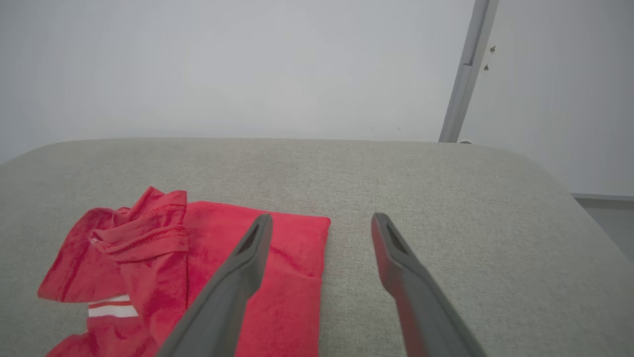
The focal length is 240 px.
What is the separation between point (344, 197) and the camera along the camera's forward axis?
306mm

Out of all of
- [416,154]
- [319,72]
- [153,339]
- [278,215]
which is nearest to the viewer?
[153,339]

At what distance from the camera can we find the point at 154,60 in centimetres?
57.0

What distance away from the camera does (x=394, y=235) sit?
90 millimetres

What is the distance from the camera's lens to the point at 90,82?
0.618 meters

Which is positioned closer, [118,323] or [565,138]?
[118,323]

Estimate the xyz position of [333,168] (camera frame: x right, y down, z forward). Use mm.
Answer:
(26, -13, 360)

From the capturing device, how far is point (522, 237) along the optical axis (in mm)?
252

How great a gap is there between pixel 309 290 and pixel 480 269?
0.163 metres

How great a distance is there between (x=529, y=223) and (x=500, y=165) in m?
0.134

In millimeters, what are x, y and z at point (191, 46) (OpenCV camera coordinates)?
(-282, -295, 544)

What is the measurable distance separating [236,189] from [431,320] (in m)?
0.300

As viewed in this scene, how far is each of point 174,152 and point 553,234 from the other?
0.554 m

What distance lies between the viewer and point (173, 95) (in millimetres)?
617

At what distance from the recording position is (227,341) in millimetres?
62

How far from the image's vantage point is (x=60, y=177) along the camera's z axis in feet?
1.326

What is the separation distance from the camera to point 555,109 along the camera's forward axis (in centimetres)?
57.2

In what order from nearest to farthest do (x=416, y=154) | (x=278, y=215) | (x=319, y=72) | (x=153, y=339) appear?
(x=153, y=339), (x=278, y=215), (x=416, y=154), (x=319, y=72)

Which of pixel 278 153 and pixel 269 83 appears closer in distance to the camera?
pixel 278 153

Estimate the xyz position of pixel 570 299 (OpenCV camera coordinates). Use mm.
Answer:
(222, 107, 200)

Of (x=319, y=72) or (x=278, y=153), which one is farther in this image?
(x=319, y=72)

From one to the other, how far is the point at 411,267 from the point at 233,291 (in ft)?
0.179

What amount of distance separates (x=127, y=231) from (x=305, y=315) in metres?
0.148
